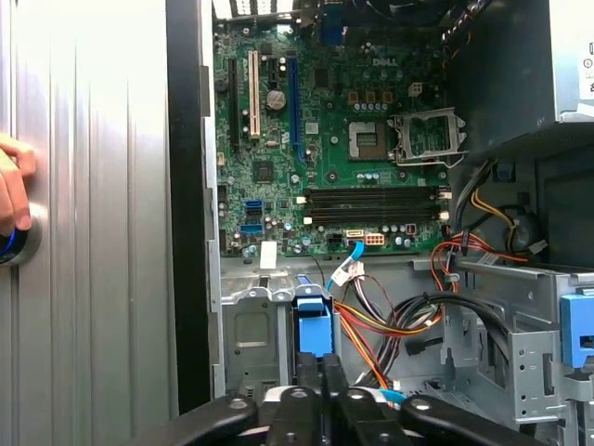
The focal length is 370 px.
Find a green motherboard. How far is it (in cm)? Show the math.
Pixel: (312, 181)
Edges: (329, 46), (333, 252)
Apparent size = √((333 − 329)² + (252 − 46)²) = 206 px
Real size ≈ 21.8 cm
Distance from the camera = focal length × real size / apparent size = 370 × 21.8 / 206 = 39.2 cm
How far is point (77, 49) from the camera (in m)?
0.386
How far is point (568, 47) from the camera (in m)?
0.255
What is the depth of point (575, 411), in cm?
24.7
